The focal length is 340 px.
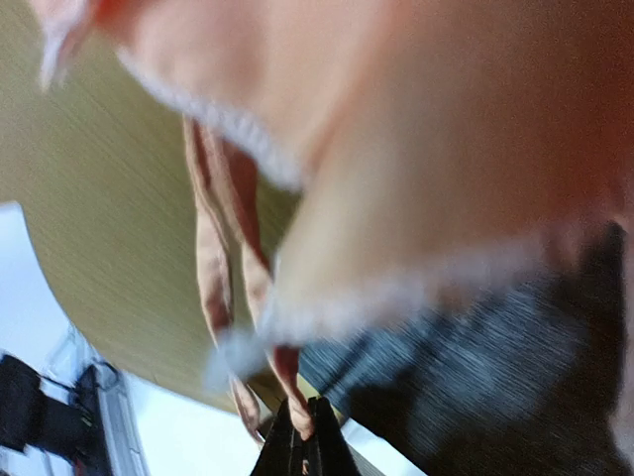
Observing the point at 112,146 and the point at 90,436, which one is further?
the point at 90,436

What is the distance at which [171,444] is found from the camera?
245mm

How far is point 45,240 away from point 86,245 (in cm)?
1.2

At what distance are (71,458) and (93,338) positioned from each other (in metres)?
0.324

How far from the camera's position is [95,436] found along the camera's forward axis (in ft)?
0.865

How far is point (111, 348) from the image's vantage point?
0.092 metres

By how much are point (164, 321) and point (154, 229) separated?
0.032m

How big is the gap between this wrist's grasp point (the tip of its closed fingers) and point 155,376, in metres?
0.055

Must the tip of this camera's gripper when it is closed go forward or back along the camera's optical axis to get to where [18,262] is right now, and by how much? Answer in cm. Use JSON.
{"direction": "forward", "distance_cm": 24.6}

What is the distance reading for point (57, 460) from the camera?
277 millimetres

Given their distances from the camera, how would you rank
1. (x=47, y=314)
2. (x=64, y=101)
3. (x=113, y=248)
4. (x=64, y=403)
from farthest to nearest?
1. (x=47, y=314)
2. (x=64, y=403)
3. (x=113, y=248)
4. (x=64, y=101)

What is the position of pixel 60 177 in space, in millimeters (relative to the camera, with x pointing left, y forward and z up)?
(64, 71, 16)

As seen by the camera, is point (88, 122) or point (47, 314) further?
point (47, 314)

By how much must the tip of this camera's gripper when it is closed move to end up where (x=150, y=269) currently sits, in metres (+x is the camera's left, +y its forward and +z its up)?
(0.047, 0.001, 0.043)

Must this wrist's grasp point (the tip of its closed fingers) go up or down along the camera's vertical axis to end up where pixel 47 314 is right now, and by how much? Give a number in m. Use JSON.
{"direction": "down", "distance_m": 0.060}

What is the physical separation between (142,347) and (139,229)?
0.040m

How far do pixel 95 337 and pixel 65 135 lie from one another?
6.0 cm

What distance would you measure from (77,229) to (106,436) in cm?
31.8

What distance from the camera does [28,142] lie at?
0.205 feet

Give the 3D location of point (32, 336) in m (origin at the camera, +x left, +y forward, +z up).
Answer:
(0.423, 0.384, -0.149)

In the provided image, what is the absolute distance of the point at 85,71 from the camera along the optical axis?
0.218ft

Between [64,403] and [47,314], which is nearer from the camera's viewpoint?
[64,403]

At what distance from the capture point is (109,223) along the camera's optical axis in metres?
0.083

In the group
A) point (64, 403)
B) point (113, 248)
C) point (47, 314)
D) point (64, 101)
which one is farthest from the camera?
point (47, 314)

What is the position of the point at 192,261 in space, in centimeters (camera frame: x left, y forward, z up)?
(3.7, 10.3, -0.7)

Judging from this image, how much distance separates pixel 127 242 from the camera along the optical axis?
0.088 meters

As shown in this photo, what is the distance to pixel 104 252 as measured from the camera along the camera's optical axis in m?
0.084
